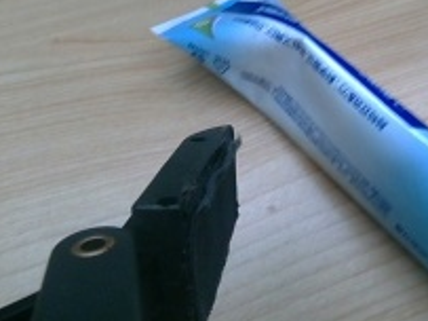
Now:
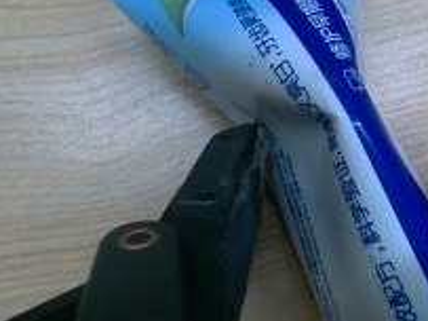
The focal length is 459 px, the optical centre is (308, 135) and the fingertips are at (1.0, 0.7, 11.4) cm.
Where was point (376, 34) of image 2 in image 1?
[329, 38]
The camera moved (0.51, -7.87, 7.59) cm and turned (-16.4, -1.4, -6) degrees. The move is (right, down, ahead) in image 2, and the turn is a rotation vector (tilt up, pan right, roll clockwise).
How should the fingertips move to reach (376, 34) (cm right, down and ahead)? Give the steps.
Same point in image 1: (329, 38)
Lens distortion: small
Corrected for the turn = (329, 38) rotated by (16.4, 1.4, 6) degrees = (362, -109)
Shift in y = -109 - 34 = -143 px
Pixels from centre = -109 - 135 = -244 px
Depth = (focal length · move down - pixels from centre · move ahead) / shift = (459 · (-7.87) - (-244) · 7.59) / (-143) = (-3612.33 - (-1851.96)) / (-143) = -1760.37 / (-143) = 12.3 cm
Right of the camera = (x - centre x) · depth / focal length = (376 - 308) · 12.3 / 459 = 1.8 cm
Down from the camera = (y - centre y) · depth / focal length = (34 - 135) · 12.3 / 459 = -2.7 cm
Offset = (right, down, depth) - fingertips = (1.8, -2.7, 12.3) - (1.0, 0.7, 11.4) = (0.8, -3.4, 0.9) cm
Between the fingers? no
